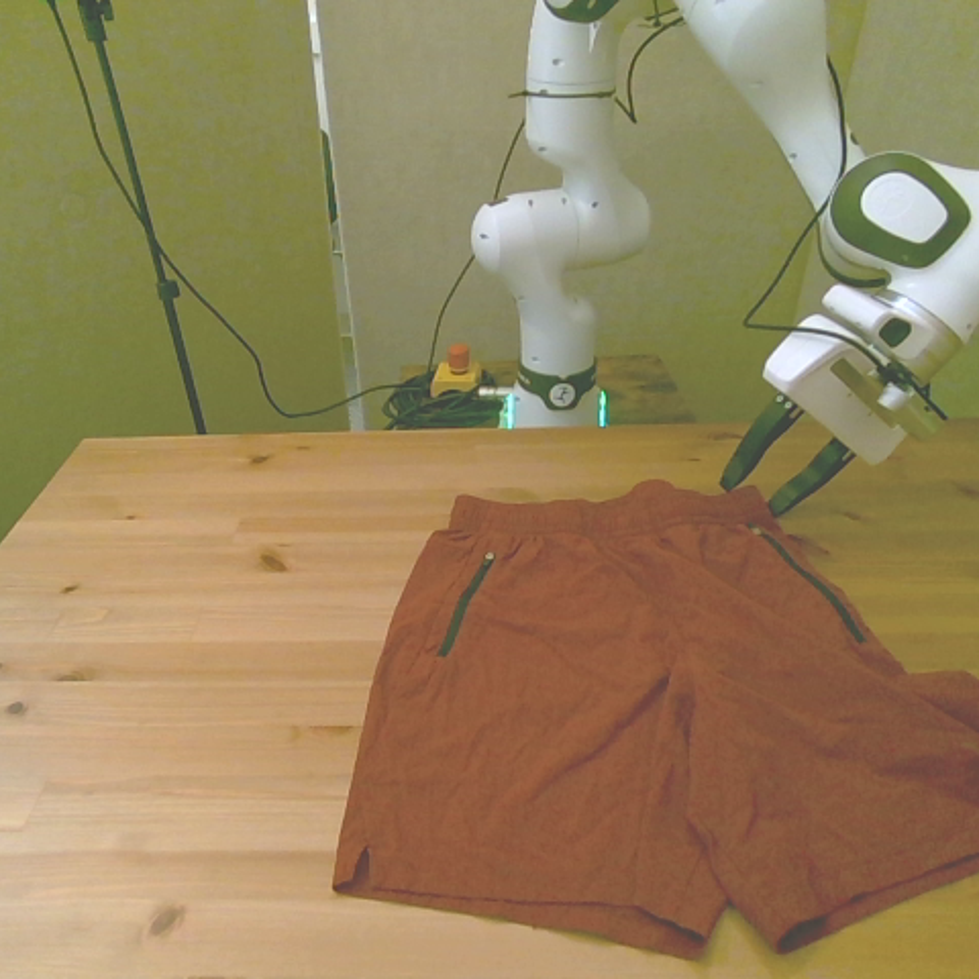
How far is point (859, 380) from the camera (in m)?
0.72
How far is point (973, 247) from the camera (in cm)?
66.3
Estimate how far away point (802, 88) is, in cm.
77.7
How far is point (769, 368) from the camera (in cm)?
70.3
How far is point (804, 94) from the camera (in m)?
0.78
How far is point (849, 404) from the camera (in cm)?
72.7
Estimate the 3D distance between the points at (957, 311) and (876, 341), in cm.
7.3
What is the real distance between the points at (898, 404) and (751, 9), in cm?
38.4
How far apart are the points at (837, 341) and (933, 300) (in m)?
0.09
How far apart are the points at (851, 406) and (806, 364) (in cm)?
9.0
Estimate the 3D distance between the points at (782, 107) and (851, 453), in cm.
35.0
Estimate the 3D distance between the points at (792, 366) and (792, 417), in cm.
5.7
